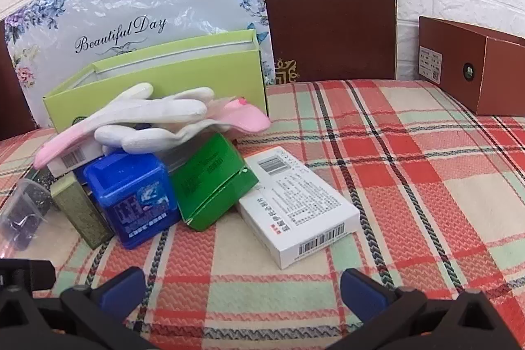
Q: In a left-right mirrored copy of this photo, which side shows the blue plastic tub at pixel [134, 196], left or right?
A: right
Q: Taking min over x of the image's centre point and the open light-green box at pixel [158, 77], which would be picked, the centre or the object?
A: the object
